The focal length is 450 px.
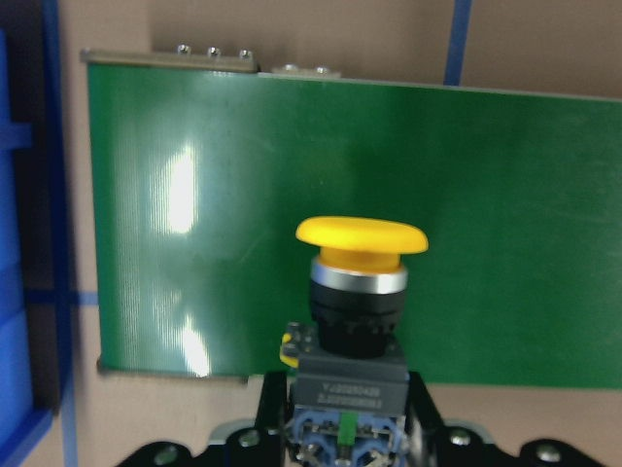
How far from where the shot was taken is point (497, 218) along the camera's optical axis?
0.214 meters

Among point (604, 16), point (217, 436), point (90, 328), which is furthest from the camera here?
point (90, 328)

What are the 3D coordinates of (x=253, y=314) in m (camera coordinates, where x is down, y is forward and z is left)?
(0.039, 0.221, 0.030)

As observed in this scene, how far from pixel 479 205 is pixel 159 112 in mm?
154

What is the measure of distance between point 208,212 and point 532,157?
0.153 meters

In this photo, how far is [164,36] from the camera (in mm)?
250

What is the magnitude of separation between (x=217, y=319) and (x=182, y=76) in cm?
11.5

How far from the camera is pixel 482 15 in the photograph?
0.822ft

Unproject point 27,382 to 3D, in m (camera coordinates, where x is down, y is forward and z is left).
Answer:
(0.095, 0.288, 0.184)

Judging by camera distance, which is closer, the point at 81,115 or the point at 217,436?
the point at 217,436

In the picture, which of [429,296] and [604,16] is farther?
[604,16]

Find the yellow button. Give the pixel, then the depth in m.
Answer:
[361,281], 0.134 m

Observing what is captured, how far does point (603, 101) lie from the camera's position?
0.674ft

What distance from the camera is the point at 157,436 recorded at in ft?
1.004

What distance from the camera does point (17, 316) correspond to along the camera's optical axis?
10.78 inches

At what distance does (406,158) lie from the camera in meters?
0.208

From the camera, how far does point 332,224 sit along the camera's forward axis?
141 mm

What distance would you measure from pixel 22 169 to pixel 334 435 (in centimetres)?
25.1
